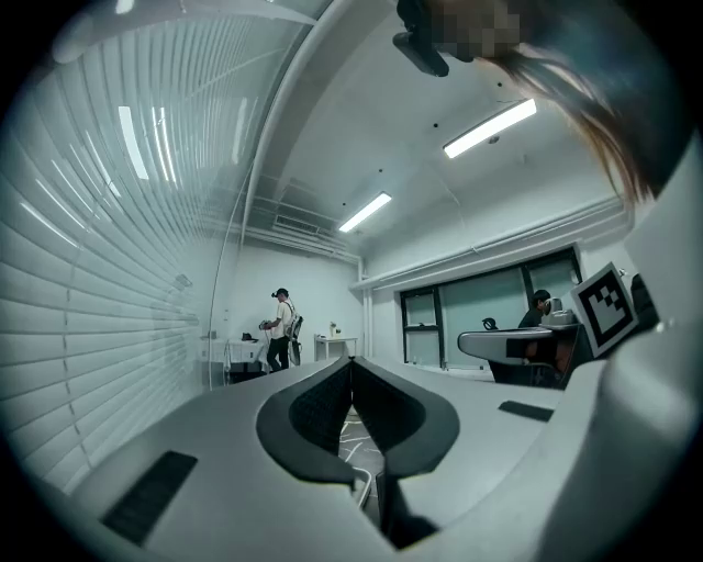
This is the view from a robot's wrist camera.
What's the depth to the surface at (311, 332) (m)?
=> 3.705 metres
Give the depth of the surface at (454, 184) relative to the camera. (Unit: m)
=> 2.653 metres
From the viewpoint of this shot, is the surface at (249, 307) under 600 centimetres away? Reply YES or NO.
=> YES
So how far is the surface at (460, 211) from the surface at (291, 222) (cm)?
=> 337.7 centimetres
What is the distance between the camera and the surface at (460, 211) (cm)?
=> 273.5 centimetres
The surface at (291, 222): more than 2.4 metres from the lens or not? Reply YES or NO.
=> YES
